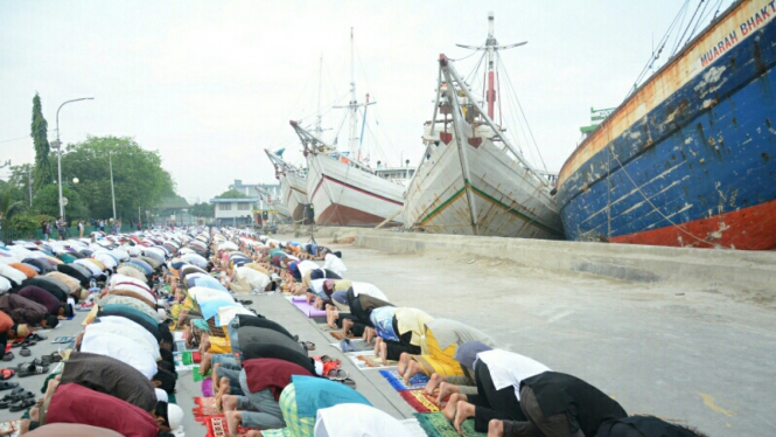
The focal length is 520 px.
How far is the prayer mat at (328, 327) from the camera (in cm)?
700.4
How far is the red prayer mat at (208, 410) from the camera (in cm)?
419.5
